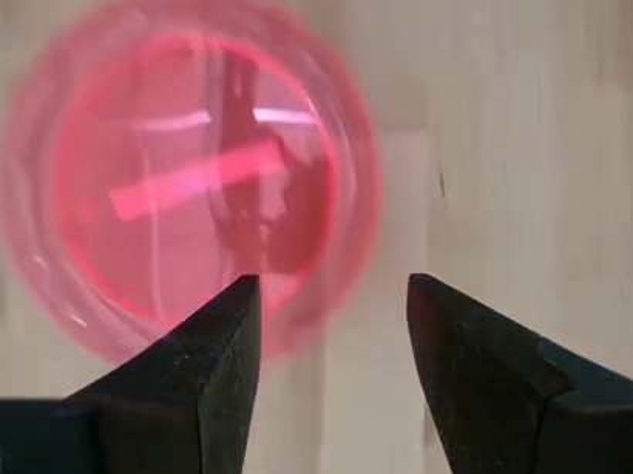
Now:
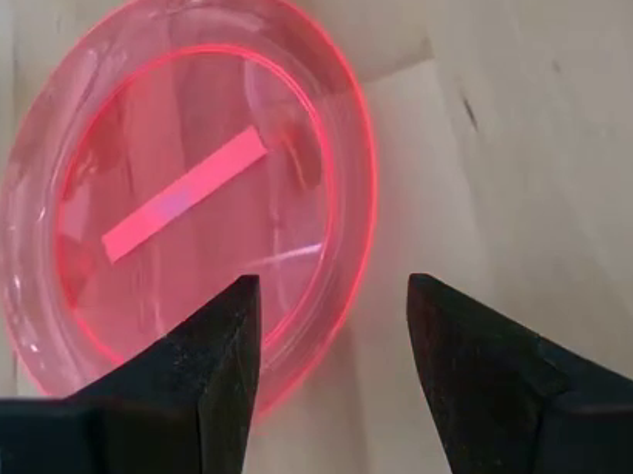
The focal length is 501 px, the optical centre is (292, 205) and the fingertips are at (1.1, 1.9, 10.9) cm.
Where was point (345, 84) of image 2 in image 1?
[362, 131]
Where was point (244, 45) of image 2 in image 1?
[277, 66]
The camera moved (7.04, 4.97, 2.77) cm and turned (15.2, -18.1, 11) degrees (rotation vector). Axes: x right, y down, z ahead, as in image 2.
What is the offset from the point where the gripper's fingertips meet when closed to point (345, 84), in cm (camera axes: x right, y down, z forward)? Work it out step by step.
In image 1: (362, 131)
Lens distortion: small
With the camera's turn undone = (362, 131) rotated by (-15.2, 18.1, -11) degrees = (531, 235)
Parallax in x = 531 - 345 = 186 px
Pixels from centre = 531 - 292 = 239 px
Depth = (focal length * move right - pixels from centre * move ahead) / parallax = (501 * 7.04 - 239 * 2.77) / 186 = (3527.04 - 662.03) / 186 = 2865.01 / 186 = 15.4 cm
Right of the camera = (x - centre x) * depth / focal length = (345 - 292) * 15.4 / 501 = 1.6 cm
Down from the camera = (y - centre y) * depth / focal length = (84 - 205) * 15.4 / 501 = -3.7 cm
Offset = (right, down, depth) - fingertips = (1.6, -3.7, 15.4) - (1.1, 1.9, 10.9) = (0.5, -5.6, 4.5) cm
Between the fingers? no
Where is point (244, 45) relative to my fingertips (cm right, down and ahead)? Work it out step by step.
In image 1: (277, 66)
Lens distortion: small
With the camera's turn undone = (277, 66) rotated by (-15.2, 18.1, -11) degrees = (423, 190)
Parallax in x = 423 - 244 = 179 px
Pixels from centre = 423 - 292 = 131 px
Depth = (focal length * move right - pixels from centre * move ahead) / parallax = (501 * 7.04 - 131 * 2.77) / 179 = (3527.04 - 362.87) / 179 = 3164.17 / 179 = 17.7 cm
Right of the camera = (x - centre x) * depth / focal length = (244 - 292) * 17.7 / 501 = -1.7 cm
Down from the camera = (y - centre y) * depth / focal length = (45 - 205) * 17.7 / 501 = -5.7 cm
Offset = (right, down, depth) - fingertips = (-1.7, -5.7, 17.7) - (1.1, 1.9, 10.9) = (-2.8, -7.6, 6.8) cm
Between the fingers? no
